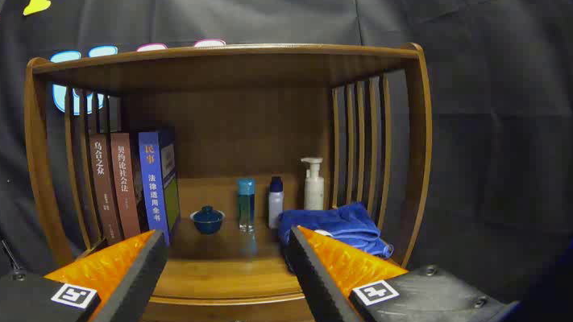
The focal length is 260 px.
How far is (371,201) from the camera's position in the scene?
1.606 ft

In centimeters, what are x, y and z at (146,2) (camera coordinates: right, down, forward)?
(-46.8, -63.6, 66.8)

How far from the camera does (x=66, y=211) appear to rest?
727 millimetres

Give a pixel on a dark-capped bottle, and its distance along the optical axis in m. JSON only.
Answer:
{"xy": [275, 200], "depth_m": 0.576}

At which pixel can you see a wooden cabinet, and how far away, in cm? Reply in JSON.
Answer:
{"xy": [228, 64], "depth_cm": 33.3}

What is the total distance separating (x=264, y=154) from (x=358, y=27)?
0.713 meters

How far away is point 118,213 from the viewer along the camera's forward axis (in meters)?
0.414

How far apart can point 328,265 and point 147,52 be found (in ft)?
1.008

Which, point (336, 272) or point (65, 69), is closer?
point (336, 272)

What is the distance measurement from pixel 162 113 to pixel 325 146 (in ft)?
1.399

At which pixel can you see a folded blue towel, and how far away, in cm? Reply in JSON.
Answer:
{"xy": [337, 227], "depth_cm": 44.6}

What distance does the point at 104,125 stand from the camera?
0.456 metres

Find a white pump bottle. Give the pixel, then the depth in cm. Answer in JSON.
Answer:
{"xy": [313, 185], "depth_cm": 59.6}

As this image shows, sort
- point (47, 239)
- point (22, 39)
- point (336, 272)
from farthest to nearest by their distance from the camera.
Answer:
point (22, 39), point (47, 239), point (336, 272)

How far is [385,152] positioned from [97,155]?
0.498m

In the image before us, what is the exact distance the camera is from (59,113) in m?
0.664

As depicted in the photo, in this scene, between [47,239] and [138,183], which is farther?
[138,183]

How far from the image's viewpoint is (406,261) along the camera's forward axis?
14.16 inches

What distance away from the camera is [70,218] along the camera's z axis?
28.91 inches

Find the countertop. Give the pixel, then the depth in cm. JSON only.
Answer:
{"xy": [225, 275], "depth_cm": 39.2}

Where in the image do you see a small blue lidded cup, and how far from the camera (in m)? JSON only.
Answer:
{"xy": [208, 218], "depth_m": 0.529}

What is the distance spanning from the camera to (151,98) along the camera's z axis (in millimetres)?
566

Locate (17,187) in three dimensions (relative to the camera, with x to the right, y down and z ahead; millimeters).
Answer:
(-1076, 192, 659)
